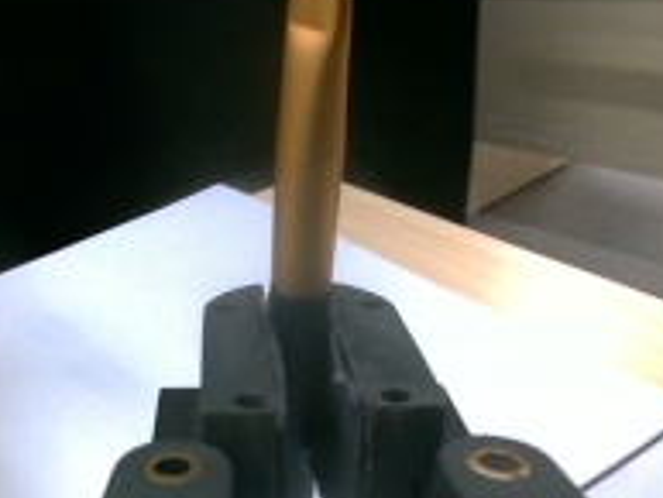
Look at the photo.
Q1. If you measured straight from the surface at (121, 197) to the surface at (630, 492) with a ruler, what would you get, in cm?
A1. 143.4 centimeters

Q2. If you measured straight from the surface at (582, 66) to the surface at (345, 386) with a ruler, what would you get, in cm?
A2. 168.6 centimeters

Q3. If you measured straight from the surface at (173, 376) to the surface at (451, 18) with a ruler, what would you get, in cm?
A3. 106.9 centimeters

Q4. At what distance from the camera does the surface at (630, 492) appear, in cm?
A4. 20.8 centimeters

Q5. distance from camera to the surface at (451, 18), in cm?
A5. 134.9 centimeters

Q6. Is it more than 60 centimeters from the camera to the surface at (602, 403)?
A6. No

